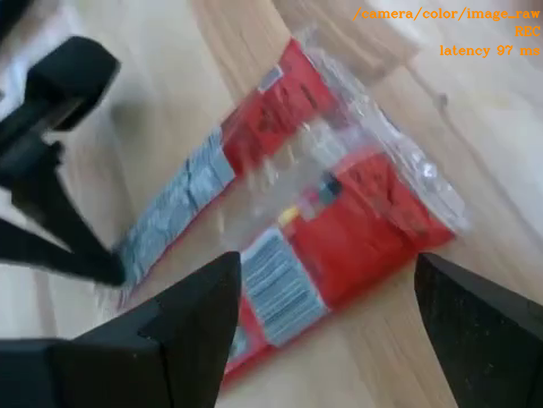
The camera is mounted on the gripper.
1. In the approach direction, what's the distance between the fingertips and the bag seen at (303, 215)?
4.2 centimetres
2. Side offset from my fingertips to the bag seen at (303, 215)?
0.6 centimetres left
